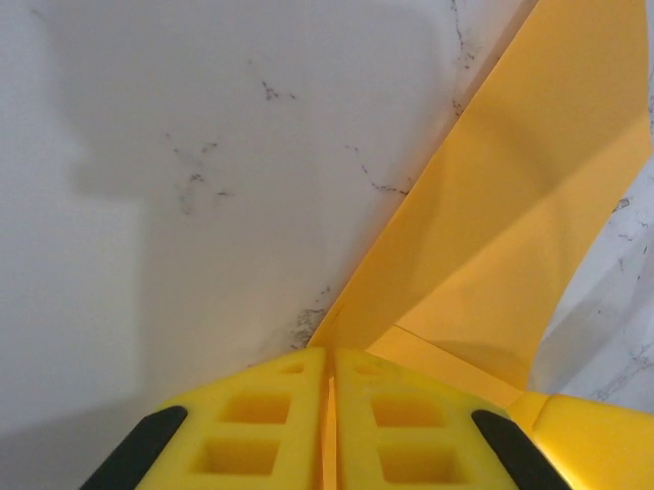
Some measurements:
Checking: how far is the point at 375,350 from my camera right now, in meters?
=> Its depth is about 0.100 m.
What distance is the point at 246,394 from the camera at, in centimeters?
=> 7.0 cm or so.
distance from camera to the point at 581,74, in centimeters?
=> About 11.6 cm.
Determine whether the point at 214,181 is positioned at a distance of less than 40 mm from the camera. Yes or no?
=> no
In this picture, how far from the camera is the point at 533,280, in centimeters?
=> I'd estimate 13.4 cm.
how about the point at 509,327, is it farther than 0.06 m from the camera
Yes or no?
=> yes
